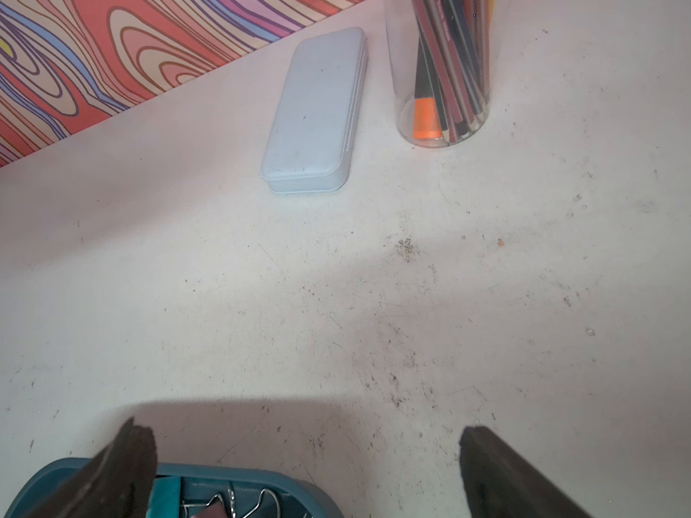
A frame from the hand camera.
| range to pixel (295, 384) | 9.9 inches. |
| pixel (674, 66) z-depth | 11.6 inches. |
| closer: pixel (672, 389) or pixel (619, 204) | Pixel (672, 389). |
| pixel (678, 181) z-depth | 10.0 inches. |
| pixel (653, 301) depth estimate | 8.9 inches. |
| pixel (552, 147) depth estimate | 11.4 inches. |
